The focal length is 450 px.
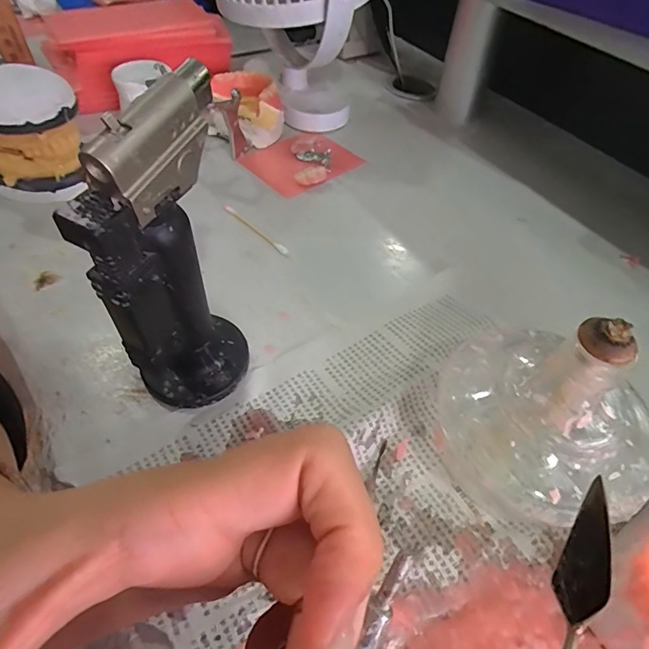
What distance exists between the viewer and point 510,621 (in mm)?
187

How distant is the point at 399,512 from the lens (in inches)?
8.48

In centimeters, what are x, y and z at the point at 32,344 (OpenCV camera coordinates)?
(-17.4, 1.2, 26.6)

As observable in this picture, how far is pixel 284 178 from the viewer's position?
0.406 metres

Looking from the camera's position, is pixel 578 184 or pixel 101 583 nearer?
pixel 101 583

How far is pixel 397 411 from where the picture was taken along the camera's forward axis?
24.4 cm

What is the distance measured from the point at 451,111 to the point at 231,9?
0.790 feet

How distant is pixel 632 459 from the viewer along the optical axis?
178 mm

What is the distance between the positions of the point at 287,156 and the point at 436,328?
22.8cm

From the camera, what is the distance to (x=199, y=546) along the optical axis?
0.098 metres

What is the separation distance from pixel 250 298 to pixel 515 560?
0.687 feet

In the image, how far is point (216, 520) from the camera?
98 mm

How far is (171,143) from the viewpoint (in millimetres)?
158

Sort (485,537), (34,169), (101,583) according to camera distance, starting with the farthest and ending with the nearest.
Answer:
(34,169), (485,537), (101,583)

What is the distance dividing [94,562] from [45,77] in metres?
0.365

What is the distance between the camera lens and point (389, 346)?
276mm

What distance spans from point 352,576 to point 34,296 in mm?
285

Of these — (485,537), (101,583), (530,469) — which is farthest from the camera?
(485,537)

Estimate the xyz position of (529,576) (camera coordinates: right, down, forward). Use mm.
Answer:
(92, 112, 199)

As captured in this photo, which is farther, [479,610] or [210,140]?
[210,140]

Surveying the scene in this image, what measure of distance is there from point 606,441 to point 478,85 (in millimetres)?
417

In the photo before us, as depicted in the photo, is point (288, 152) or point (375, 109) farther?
point (375, 109)

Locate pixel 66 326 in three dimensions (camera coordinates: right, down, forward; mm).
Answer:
(-160, 1, 277)
